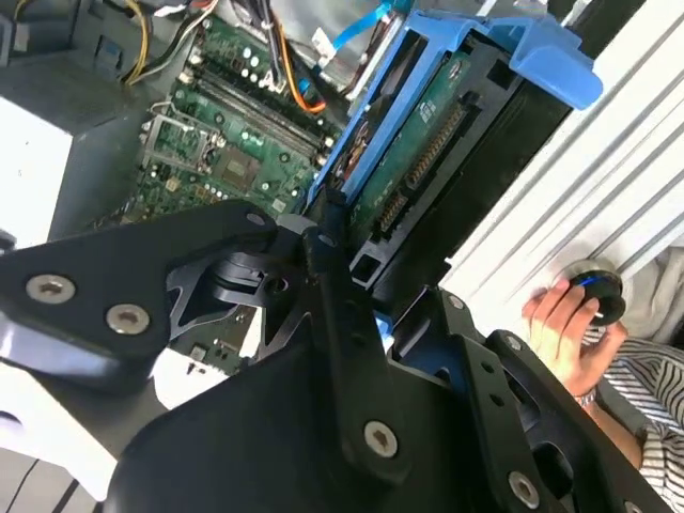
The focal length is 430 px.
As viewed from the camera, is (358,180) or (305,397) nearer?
(305,397)

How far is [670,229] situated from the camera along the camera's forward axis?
0.457 meters

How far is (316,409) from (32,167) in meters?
0.340

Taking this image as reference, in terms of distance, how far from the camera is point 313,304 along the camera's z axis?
3.82 inches

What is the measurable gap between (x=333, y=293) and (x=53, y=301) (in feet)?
0.173

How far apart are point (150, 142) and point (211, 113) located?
67 millimetres

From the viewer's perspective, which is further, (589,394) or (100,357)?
(589,394)

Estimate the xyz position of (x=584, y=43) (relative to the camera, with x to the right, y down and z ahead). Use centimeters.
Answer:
(13.3, -11.4, 22.8)

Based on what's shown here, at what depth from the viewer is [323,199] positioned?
166 millimetres

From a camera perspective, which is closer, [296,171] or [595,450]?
[595,450]

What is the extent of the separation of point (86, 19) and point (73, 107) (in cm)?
13.5

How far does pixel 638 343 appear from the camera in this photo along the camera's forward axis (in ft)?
2.049

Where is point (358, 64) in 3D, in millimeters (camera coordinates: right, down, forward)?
(15, -153, 342)

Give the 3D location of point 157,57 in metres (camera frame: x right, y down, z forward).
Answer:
(-0.176, -0.189, 0.404)

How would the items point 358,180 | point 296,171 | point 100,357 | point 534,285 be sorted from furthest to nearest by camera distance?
point 534,285, point 296,171, point 358,180, point 100,357

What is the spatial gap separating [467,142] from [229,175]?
1.214 ft

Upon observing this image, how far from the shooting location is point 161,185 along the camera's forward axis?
0.465m

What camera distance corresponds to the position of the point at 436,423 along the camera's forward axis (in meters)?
0.083

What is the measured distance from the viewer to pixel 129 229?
8.8 cm

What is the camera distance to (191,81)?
393 mm

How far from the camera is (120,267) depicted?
0.257 feet

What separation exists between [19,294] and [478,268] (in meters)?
0.493

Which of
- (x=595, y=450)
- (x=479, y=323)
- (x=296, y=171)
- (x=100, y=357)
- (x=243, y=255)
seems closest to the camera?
(x=100, y=357)
